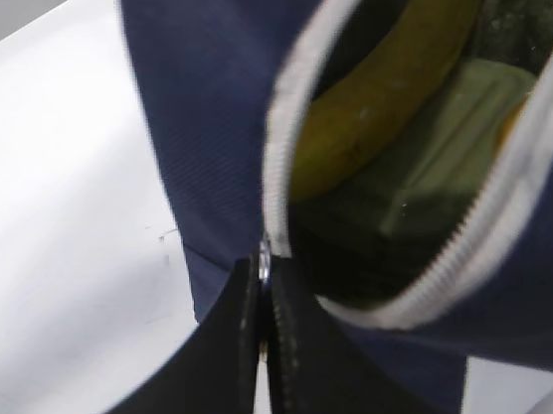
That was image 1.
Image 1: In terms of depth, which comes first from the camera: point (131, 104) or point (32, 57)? point (131, 104)
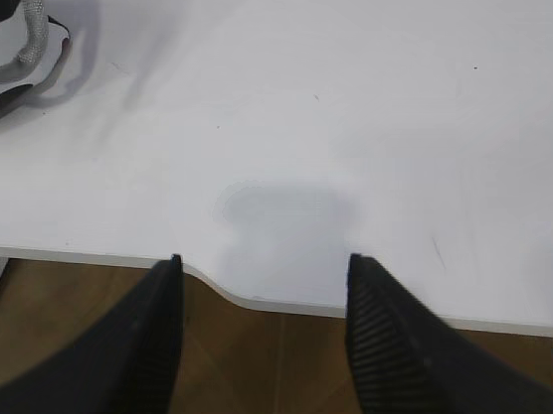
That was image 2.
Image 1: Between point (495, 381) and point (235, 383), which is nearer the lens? point (235, 383)
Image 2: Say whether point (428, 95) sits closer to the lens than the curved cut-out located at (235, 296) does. no
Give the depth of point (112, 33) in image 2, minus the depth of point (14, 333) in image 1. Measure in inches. 7.5 inches
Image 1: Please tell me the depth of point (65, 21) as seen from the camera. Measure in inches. 24.1 inches
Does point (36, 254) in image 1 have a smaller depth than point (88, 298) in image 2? yes
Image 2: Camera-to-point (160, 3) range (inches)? 20.5 inches
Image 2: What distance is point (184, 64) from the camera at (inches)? 18.4 inches
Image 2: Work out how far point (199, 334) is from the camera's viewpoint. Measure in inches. 45.0 inches
